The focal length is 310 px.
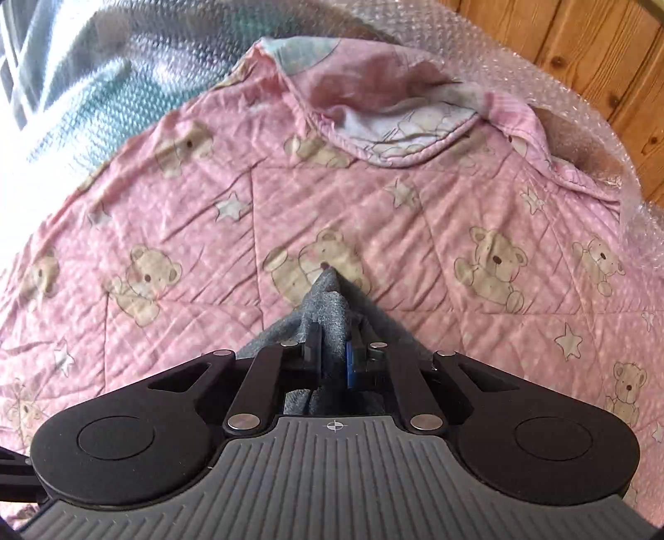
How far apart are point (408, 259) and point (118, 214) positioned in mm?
259

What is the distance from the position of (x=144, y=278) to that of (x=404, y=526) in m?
0.244

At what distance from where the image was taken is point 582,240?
23.1 cm

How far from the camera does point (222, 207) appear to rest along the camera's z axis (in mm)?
241

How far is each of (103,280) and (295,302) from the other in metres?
0.172

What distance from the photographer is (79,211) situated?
236mm

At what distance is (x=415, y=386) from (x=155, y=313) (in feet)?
0.668

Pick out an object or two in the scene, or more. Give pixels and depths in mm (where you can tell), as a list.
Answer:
- wooden headboard [581,37]
- quilt [207,258]: 221 mm
- grey cloth [327,299]

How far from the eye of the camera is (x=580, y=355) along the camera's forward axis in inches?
7.37

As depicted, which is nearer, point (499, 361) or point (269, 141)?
point (499, 361)

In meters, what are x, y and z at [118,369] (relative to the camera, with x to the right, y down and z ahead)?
(-0.165, 0.076, 0.179)

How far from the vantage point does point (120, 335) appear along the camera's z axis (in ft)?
0.625

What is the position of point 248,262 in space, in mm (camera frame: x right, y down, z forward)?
(-67, -4, 220)

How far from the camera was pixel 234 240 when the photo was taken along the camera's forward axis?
0.747 ft

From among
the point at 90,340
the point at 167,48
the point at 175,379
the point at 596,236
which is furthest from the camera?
the point at 167,48

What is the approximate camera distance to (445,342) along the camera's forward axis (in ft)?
0.643

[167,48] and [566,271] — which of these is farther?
[167,48]

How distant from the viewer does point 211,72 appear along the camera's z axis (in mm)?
315
